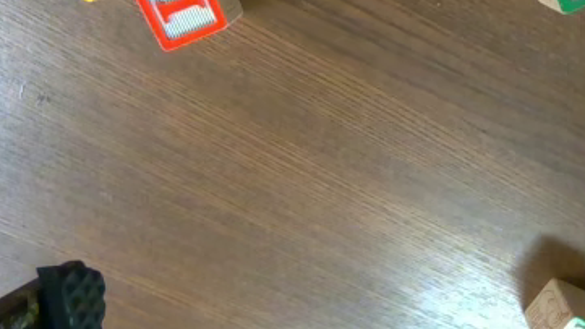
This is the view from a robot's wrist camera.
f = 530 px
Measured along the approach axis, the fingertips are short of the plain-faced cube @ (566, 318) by 11 centimetres.
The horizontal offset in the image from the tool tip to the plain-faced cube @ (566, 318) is 10 centimetres right.
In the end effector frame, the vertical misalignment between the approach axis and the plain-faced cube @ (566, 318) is 14 centimetres down.
